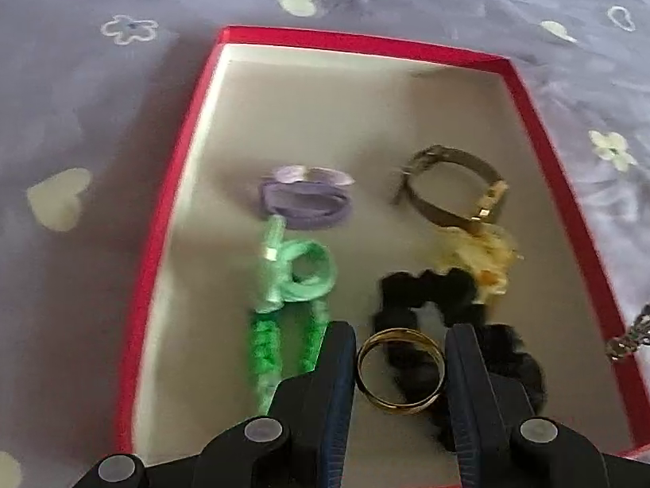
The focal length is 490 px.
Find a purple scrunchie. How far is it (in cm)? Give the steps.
Location: (308, 205)
Edge pixels: (260, 203), (350, 209)
Apparent size = √((350 − 260)² + (209 − 203)²) = 90 px
Actual size ≈ 4.6 cm
Distance from the camera = focal length × actual size / apparent size = 490 × 4.6 / 90 = 25.0 cm
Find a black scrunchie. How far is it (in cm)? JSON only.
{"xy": [454, 292], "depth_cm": 20.9}
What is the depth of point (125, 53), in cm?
28.0
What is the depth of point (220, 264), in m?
0.218
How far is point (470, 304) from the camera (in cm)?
20.8
